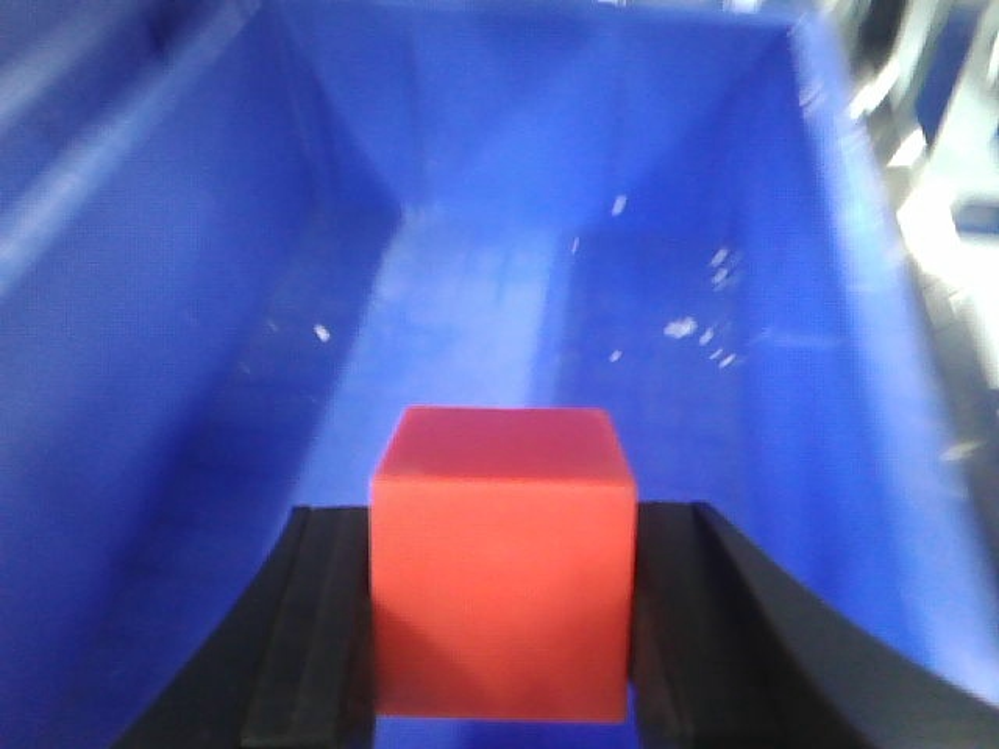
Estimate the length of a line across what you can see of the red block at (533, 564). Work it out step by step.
Actual size ≈ 3.4 cm
Edges: (370, 561), (634, 567)
Apparent size = √((634 - 370)² + (567 - 561)²) = 264 px
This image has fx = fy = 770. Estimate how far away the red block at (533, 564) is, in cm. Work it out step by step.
Distance = focal length · actual size / apparent size = 770 · 3.4 / 264 = 9.9 cm
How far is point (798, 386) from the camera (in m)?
0.357
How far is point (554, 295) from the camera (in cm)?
52.9
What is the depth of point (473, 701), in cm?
10.5
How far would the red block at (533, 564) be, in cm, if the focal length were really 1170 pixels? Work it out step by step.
Distance = focal length · actual size / apparent size = 1170 · 3.4 / 264 = 15.1 cm
